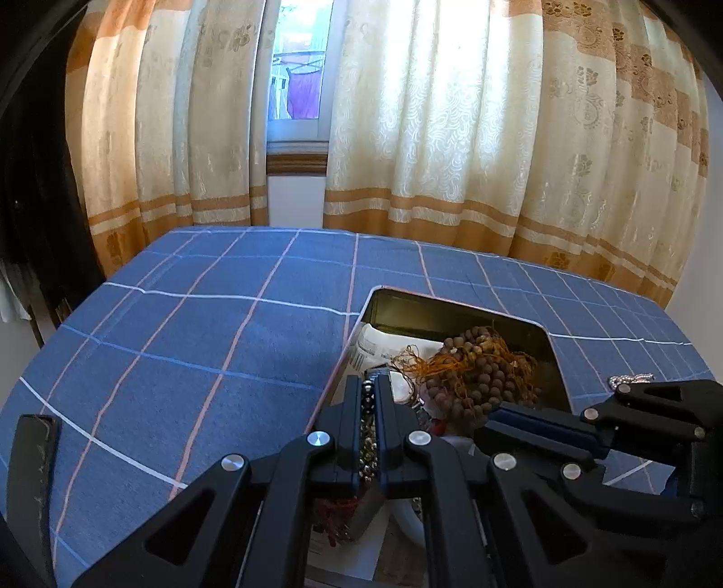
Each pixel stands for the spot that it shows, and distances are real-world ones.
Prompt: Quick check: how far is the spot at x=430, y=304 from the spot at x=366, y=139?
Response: I get 59.0cm.

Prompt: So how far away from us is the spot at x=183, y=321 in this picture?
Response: Roughly 22.1cm.

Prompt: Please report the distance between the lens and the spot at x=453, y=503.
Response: Estimated at 5.1cm.

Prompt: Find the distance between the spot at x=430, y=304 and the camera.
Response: Estimated at 21.7cm.

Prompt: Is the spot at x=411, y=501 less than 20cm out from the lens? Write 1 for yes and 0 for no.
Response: 1

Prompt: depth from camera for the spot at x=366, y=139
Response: 61.3cm.

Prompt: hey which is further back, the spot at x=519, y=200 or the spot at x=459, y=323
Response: It would be the spot at x=519, y=200.

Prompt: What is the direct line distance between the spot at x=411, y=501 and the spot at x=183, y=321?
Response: The distance is about 23.6cm.

